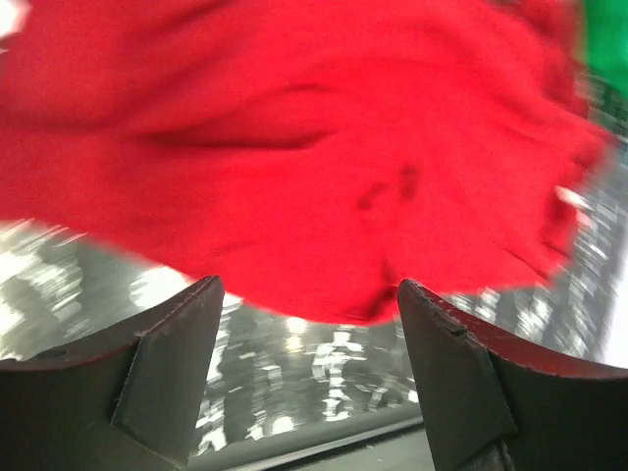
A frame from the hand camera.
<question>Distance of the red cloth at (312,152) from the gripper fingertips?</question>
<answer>6.7 inches.</answer>
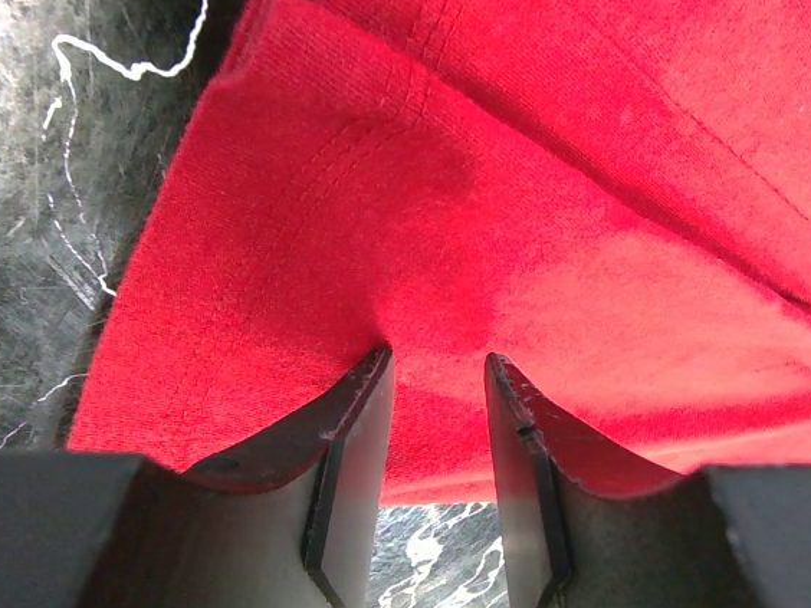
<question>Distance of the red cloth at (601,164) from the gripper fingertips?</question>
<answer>2.6 inches.</answer>
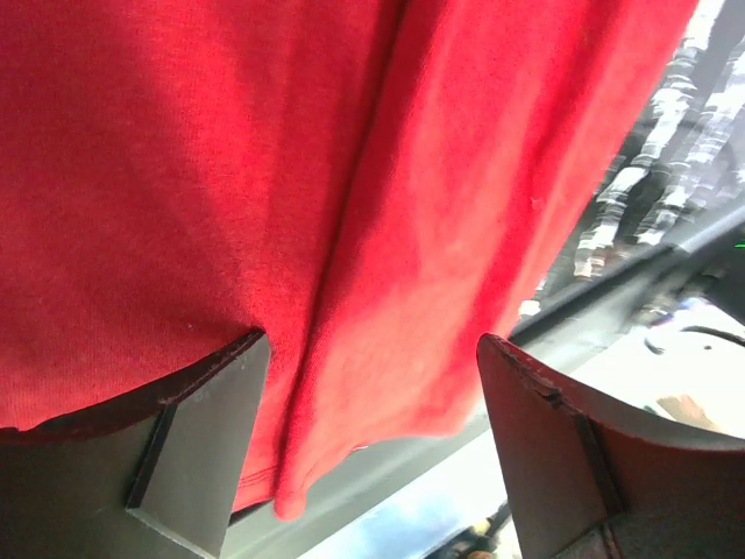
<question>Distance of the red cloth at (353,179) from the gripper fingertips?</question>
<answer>2.1 inches.</answer>
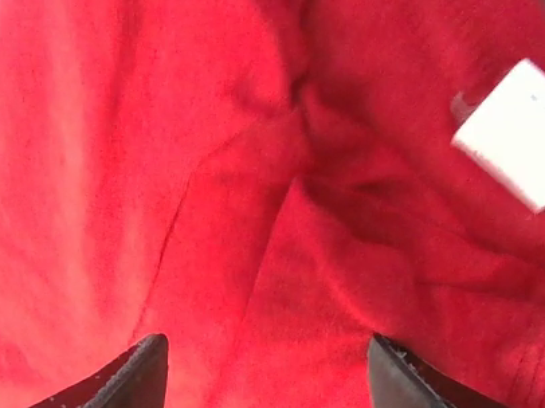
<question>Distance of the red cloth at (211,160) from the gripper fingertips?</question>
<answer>2.1 inches.</answer>
